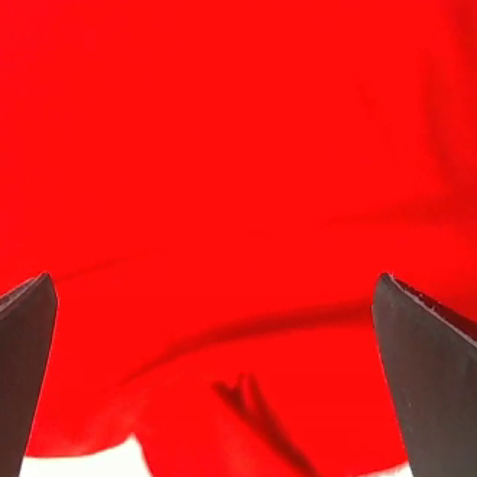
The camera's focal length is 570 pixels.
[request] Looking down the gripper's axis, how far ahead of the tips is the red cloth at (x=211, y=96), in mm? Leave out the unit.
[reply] 160
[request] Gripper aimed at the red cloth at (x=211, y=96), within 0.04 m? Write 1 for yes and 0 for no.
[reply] 0
